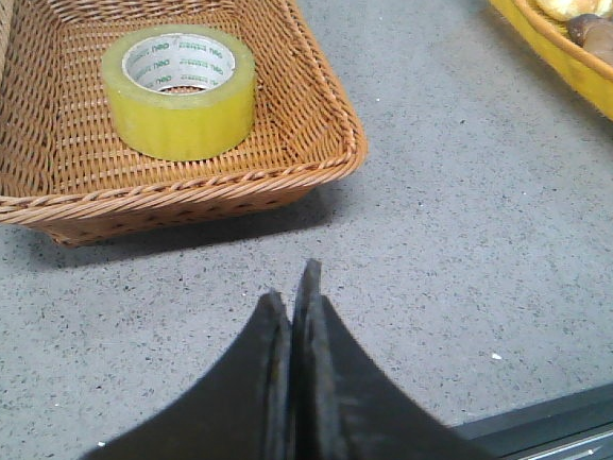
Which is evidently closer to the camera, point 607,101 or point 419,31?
point 607,101

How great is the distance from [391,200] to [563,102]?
0.23 metres

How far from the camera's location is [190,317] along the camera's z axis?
0.32m

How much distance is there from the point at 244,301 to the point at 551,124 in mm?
327

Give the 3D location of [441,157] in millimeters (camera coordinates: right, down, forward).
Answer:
(112, -60, 434)

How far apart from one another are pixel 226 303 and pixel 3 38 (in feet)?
0.86

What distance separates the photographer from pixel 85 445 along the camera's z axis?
0.27m

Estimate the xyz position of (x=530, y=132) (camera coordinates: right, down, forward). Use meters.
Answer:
(0.198, -0.086, 0.463)

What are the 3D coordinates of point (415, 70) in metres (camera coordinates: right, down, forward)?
(0.109, -0.159, 0.518)

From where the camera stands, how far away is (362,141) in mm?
339

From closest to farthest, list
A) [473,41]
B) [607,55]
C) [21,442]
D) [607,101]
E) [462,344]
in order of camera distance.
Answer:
[21,442] → [462,344] → [607,101] → [607,55] → [473,41]

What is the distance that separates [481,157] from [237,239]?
8.62 inches

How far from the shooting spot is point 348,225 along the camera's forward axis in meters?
0.38

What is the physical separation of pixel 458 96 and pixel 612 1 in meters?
0.22

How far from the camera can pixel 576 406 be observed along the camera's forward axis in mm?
311

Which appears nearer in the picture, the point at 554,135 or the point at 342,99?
the point at 342,99

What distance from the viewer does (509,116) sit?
1.566 feet

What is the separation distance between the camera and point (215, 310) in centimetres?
32.4

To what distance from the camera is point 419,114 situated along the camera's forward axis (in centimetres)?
47.2

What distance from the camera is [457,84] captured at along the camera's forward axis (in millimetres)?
506

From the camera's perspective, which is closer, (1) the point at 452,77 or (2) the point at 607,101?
(2) the point at 607,101

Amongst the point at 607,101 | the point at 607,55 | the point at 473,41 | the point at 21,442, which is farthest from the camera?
the point at 473,41

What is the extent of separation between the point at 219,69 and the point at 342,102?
0.375 ft
